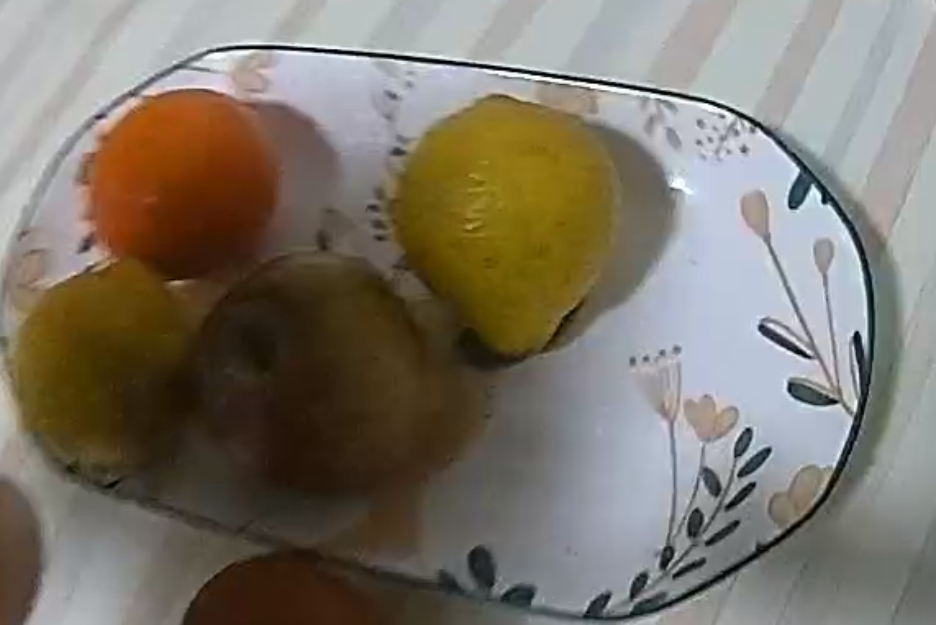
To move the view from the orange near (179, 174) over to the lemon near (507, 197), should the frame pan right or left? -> Right.
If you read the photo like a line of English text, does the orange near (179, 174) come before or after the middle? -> Before.
